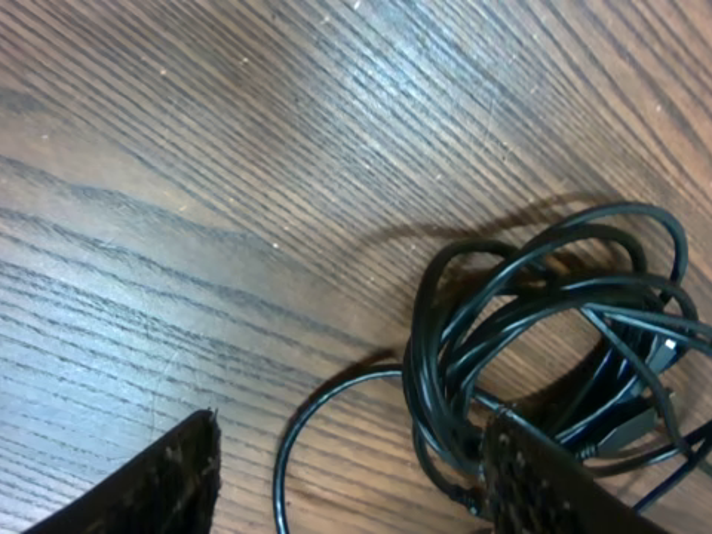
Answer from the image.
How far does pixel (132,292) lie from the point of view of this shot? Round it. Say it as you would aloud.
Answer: seventeen centimetres
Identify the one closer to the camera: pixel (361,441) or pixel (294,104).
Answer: pixel (294,104)
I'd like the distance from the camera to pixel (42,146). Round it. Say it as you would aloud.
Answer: fifteen centimetres
